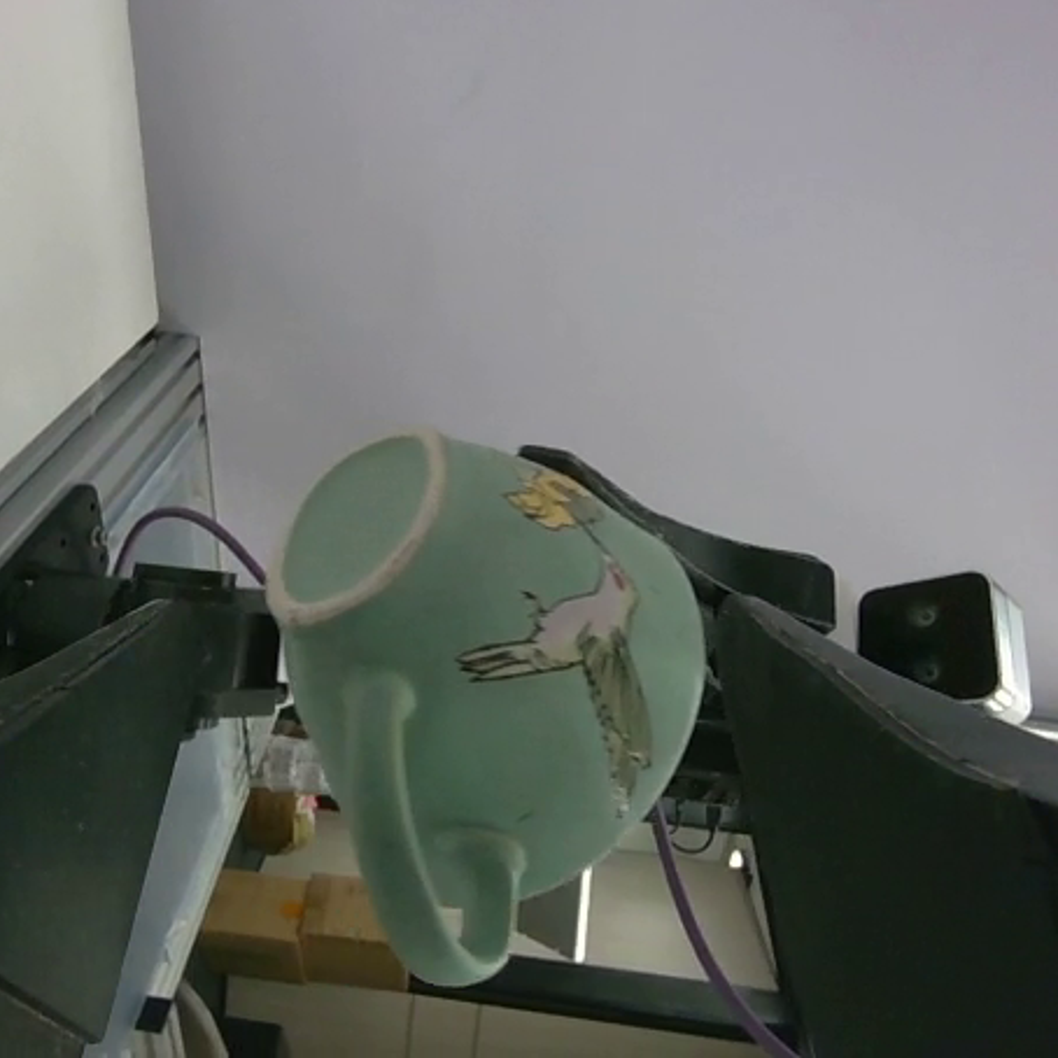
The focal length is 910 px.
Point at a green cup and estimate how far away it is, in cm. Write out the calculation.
Location: (492, 637)
Opposite edges: (410, 434), (581, 870)
Span in the image = sqrt((581 - 410)^2 + (870 - 434)^2) = 468 px
Real span ≈ 8.7 cm
Depth = focal length * real span / span in the image = 910 * 8.7 / 468 = 16.9 cm
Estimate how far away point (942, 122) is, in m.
0.59
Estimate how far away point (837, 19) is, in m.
0.57
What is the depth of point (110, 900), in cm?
11.4
